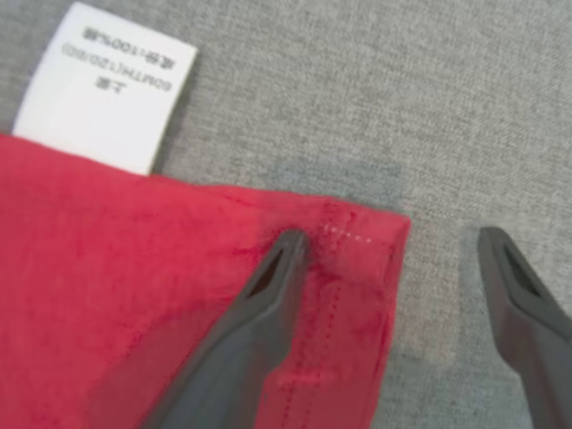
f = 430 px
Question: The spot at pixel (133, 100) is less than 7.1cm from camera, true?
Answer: No.

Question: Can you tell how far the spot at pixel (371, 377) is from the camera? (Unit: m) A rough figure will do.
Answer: About 0.11m.

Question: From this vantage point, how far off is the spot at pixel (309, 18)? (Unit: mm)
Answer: About 106mm.

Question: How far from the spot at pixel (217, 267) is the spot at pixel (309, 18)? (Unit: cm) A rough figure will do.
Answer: About 6cm.

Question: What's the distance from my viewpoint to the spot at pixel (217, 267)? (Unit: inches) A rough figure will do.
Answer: About 4in.

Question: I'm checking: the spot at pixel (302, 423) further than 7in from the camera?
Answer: No.

